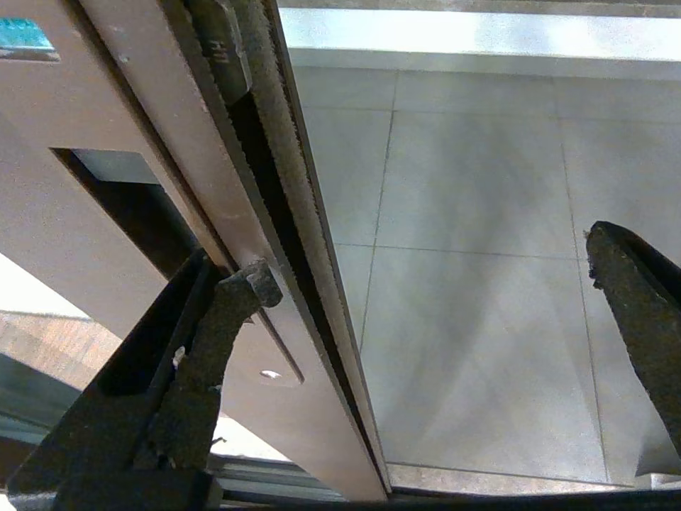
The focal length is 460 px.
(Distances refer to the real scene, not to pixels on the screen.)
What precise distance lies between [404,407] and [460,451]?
169 mm

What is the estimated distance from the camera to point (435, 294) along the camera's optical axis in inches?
49.60

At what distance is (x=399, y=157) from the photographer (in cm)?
150.2

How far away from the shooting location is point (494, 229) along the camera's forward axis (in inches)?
51.87

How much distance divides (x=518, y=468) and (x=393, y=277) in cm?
58.8

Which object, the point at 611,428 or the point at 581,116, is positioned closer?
the point at 611,428

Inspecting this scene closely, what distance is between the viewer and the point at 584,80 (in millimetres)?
1510

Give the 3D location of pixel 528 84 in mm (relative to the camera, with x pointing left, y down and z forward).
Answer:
(-664, -609, 1547)

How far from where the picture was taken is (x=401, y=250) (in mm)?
1346

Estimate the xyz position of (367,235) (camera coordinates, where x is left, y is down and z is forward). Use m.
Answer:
(-0.082, -0.061, 1.395)

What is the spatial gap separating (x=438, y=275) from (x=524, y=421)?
1.472ft

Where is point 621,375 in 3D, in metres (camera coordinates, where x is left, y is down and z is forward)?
(-0.690, 0.297, 1.046)

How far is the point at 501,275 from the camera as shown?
1.247 m

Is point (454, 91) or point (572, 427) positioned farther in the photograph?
point (454, 91)

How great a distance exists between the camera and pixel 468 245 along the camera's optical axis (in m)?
1.309

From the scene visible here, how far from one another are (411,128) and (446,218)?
1.234 feet

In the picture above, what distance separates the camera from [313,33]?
1.721 m

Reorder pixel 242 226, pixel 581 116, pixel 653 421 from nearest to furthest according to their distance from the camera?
1. pixel 242 226
2. pixel 653 421
3. pixel 581 116

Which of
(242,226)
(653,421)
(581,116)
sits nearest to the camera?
(242,226)

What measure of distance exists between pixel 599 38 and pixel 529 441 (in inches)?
55.45

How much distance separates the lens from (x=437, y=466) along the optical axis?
3.520ft

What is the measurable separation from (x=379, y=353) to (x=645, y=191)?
92.6cm

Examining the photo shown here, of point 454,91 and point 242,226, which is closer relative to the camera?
point 242,226
